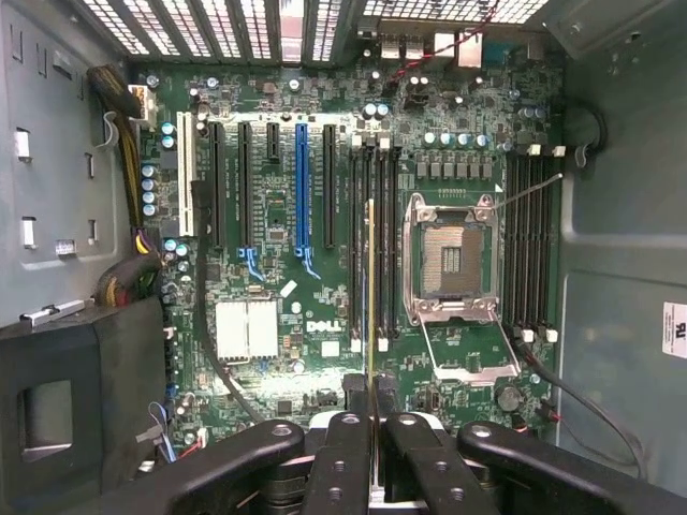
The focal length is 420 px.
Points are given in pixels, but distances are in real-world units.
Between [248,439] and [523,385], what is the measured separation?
31.0 centimetres

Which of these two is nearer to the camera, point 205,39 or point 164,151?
point 205,39

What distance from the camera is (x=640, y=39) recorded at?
0.245 meters

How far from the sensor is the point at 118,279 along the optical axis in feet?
0.784

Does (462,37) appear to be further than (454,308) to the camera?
No

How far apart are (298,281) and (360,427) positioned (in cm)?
21.8

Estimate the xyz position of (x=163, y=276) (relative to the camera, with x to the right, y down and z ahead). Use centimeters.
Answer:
(-13.0, 1.0, 30.8)

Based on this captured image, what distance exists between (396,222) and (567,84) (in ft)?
0.573

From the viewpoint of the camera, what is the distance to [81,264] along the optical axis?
0.758 feet

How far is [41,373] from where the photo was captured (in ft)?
0.579

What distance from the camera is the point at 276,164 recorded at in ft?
1.021

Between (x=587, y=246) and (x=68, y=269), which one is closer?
(x=68, y=269)

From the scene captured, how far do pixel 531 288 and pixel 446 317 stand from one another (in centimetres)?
7.6

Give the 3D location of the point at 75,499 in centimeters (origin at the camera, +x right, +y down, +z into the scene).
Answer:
(-12.3, 10.9, 19.3)

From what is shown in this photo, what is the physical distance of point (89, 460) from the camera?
0.194 m

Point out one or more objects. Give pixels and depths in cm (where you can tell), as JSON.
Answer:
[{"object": "empty square metal-framed processor socket", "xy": [455, 258], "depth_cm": 33.0}, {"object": "green motherboard", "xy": [278, 354], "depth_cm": 32.2}, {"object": "ram", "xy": [371, 280]}]

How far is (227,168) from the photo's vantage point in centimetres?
30.8

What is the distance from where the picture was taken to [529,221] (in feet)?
1.094
